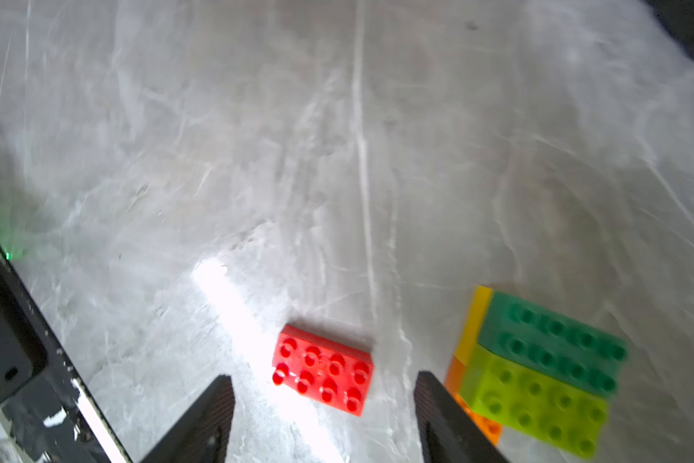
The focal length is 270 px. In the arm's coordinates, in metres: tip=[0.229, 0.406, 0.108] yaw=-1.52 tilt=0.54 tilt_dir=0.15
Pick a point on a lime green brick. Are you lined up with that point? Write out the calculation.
Lime green brick: pixel (510, 394)
Going straight down, the gripper lands at: (327, 322)
Error right in the picture: about 0.101 m
Error up in the picture: about -0.026 m
Picture right, in the arm's axes = (cos(yaw), sin(yaw)) = (cos(-1.52), sin(-1.52)) = (0.051, -0.999)
Picture up, in the arm's axes = (-sin(yaw), cos(yaw)) = (0.999, 0.051)
Move = error right * picture right + error up * picture up = 0.101 * (0.051, -0.999) + (-0.026) * (0.999, 0.051) = (-0.021, -0.102) m
Target = tip + move = (0.229, 0.406) + (-0.021, -0.102) = (0.208, 0.304) m
Length of the move = sqrt((-0.021)^2 + (-0.102)^2) = 0.104 m
Lined up (within 0.02 m)? 0.104 >= 0.02, so no
